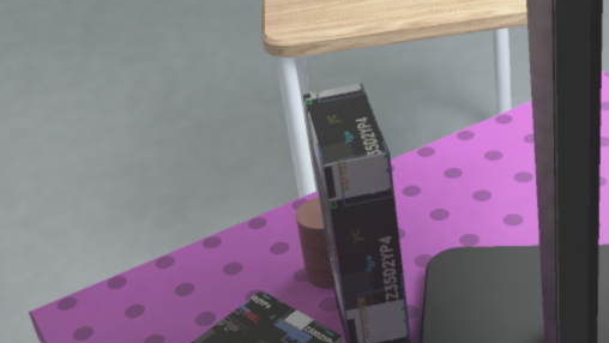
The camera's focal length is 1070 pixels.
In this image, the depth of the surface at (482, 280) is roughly 0.78 meters.
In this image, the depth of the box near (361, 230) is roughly 0.66 meters.
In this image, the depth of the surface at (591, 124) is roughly 0.59 meters.
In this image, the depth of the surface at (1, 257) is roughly 1.99 meters.
